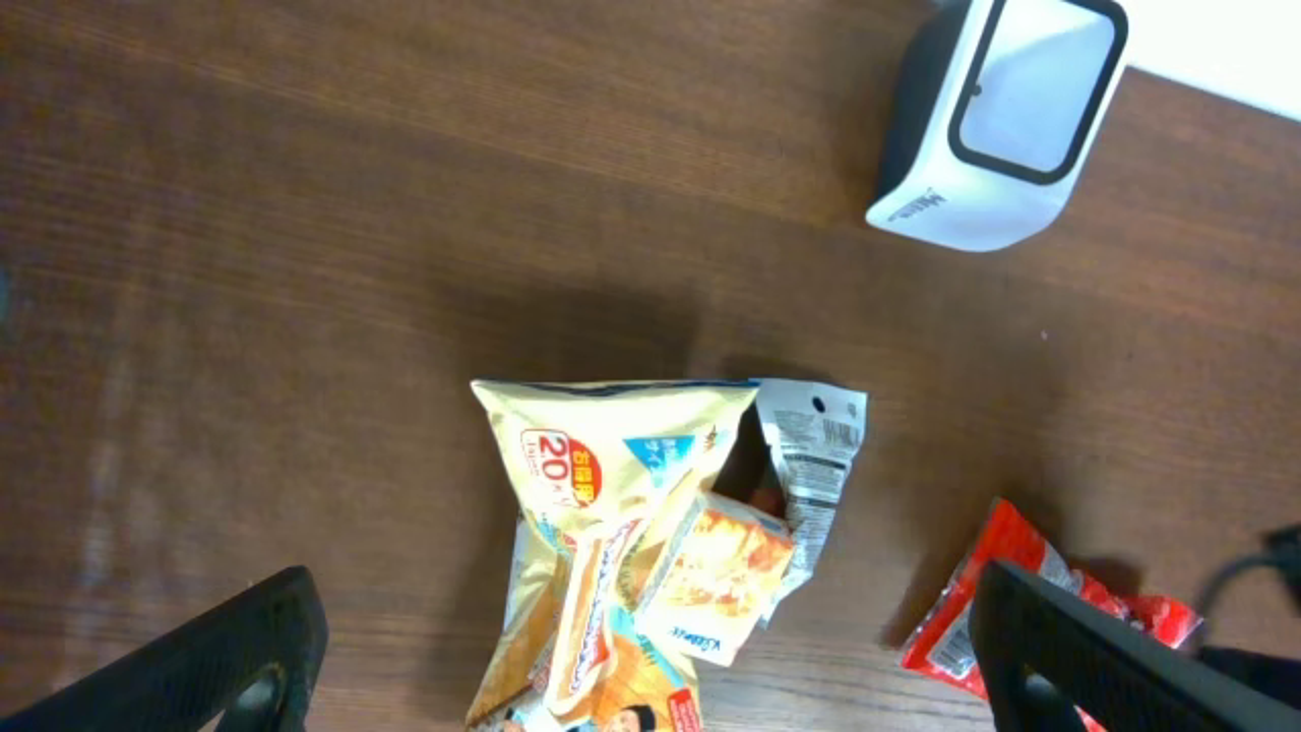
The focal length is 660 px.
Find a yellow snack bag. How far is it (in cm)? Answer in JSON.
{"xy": [716, 580], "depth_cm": 30.9}
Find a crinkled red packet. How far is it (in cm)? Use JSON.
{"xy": [938, 649], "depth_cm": 38.6}
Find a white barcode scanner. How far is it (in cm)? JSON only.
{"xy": [1013, 62], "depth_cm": 31.1}
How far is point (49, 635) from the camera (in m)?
0.299
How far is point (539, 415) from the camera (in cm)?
27.4
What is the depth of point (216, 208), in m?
0.312
